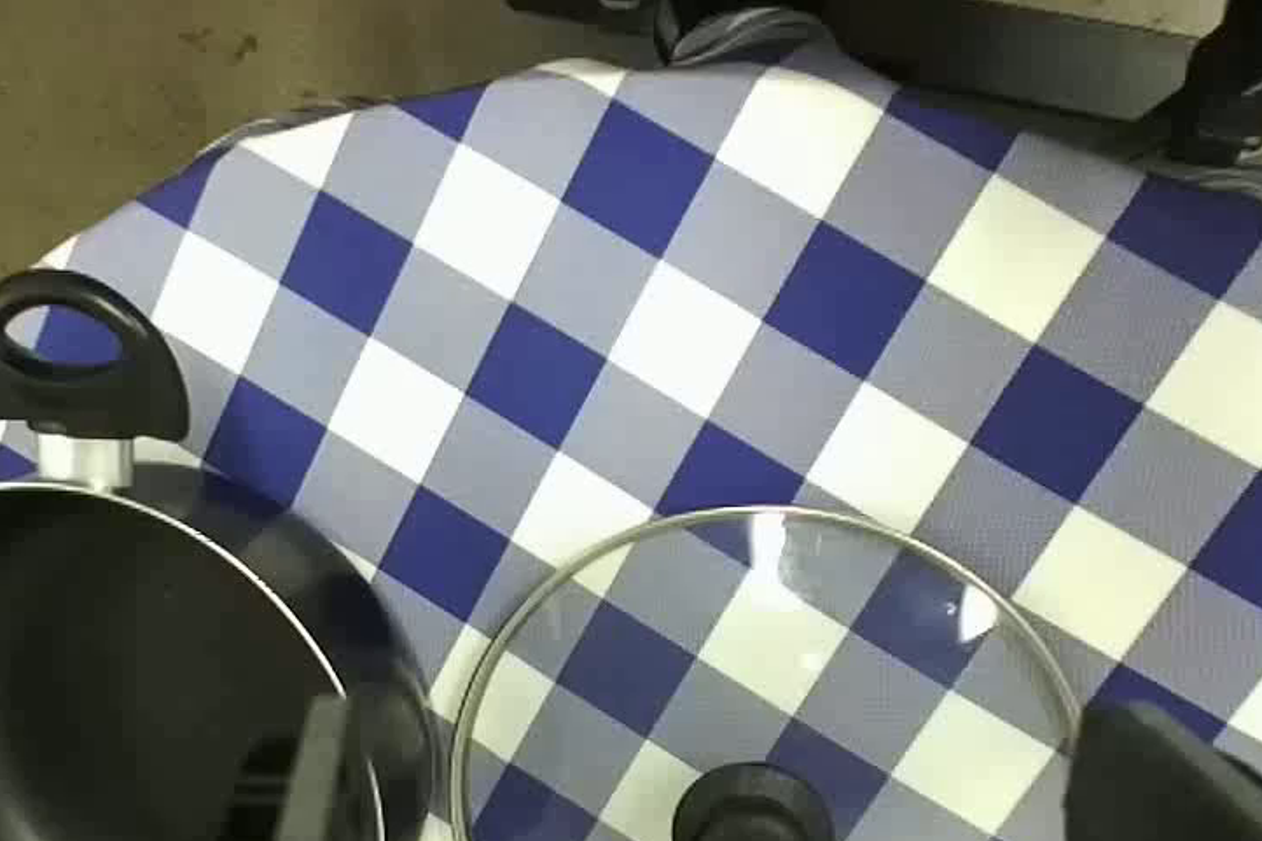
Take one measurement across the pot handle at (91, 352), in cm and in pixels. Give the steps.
Actual size ~ 5.5 cm
Edge pixels: (31, 426), (131, 305)
Size in the image = sqrt((131 - 31)**2 + (426 - 305)**2) = 157 px
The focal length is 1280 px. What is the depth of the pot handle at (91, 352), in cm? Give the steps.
Distance from the camera = focal length * actual size / size in the image = 1280 * 5.5 / 157 = 44.8 cm
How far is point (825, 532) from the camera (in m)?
0.485
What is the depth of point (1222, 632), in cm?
46.1
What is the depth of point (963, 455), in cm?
46.9
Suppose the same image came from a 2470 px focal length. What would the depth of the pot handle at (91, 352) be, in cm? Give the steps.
Distance from the camera = focal length * actual size / size in the image = 2470 * 5.5 / 157 = 86.5 cm
